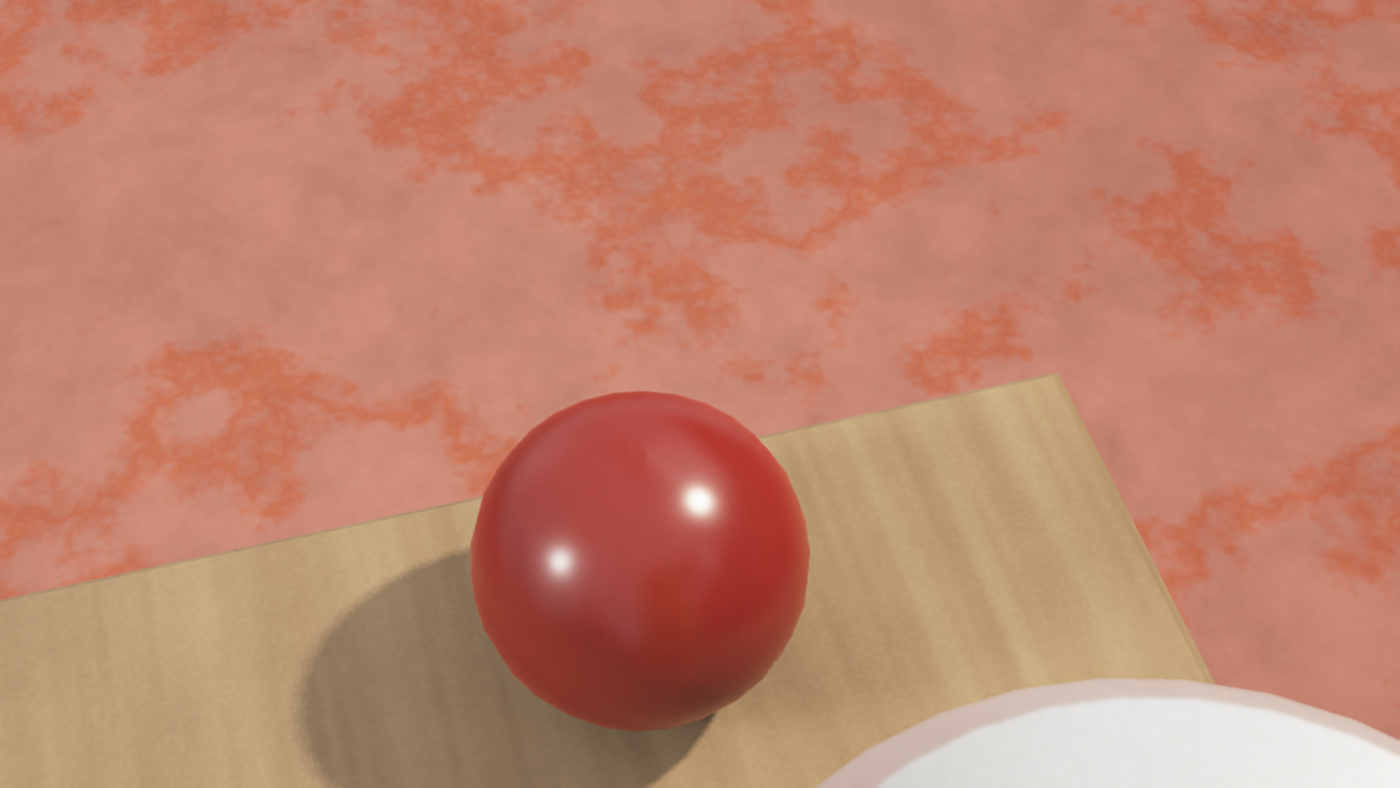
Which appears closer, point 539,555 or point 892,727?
point 539,555

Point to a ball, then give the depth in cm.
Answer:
(640,560), 24.7 cm

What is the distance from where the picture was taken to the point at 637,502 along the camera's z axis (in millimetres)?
248

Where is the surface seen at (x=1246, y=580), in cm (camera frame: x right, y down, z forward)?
(31.9, 10.9, 123.8)

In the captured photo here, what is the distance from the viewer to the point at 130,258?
1399 millimetres

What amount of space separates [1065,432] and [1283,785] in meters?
0.18

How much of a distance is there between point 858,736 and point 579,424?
0.06 meters

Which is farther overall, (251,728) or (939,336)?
(939,336)

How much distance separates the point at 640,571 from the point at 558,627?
1.2cm

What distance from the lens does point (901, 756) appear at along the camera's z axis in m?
0.14

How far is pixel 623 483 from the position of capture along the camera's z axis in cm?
25.0

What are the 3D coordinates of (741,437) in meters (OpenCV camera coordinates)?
(0.005, 0.005, 0.261)

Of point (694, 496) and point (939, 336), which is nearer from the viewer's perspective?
point (694, 496)

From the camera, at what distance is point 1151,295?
1.38 m

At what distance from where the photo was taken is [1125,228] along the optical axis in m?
1.42

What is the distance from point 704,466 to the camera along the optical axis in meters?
0.25

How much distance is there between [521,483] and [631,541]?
1.7 cm

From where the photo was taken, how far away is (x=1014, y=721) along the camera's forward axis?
0.14 meters
